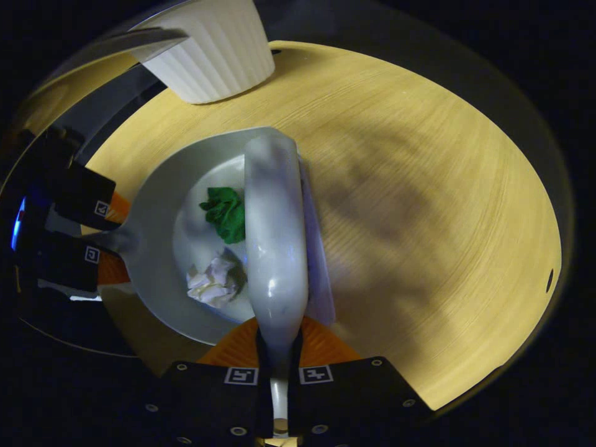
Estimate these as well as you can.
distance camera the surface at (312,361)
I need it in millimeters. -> 70
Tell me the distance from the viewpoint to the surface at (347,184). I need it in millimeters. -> 195
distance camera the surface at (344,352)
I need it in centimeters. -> 7.7
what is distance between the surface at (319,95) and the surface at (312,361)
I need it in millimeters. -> 291
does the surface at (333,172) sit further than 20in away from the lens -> No
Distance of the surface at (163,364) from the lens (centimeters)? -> 17.8
